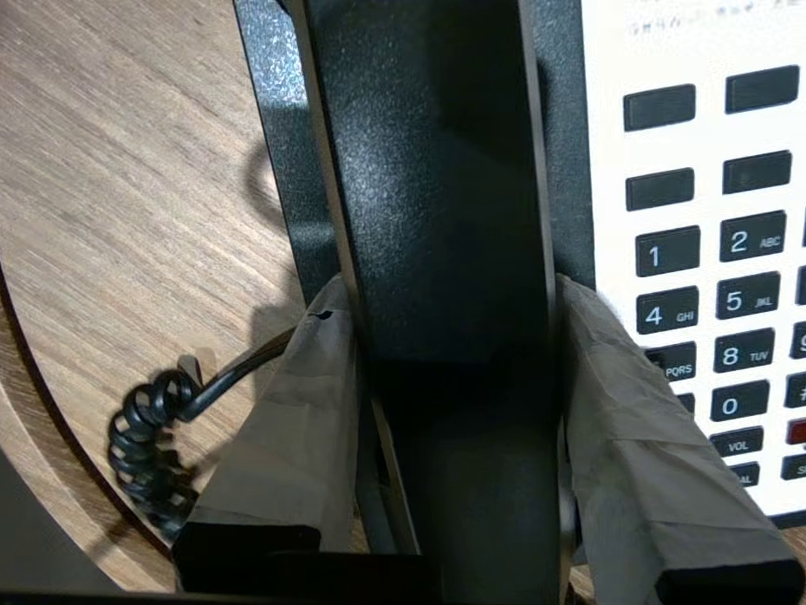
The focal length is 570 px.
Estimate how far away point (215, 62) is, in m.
0.152
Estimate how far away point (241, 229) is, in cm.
16.8
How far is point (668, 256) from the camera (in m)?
0.133
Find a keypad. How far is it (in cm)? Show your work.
Pixel: (747, 293)
Edge pixels: (717, 301), (778, 290)
Size in the image = √((778 - 717)² + (301 - 290)²) = 62 px
Physical size ≈ 1.5 cm
Distance from the camera = focal length · physical size / size in the image = 570 · 1.5 / 62 = 13.8 cm
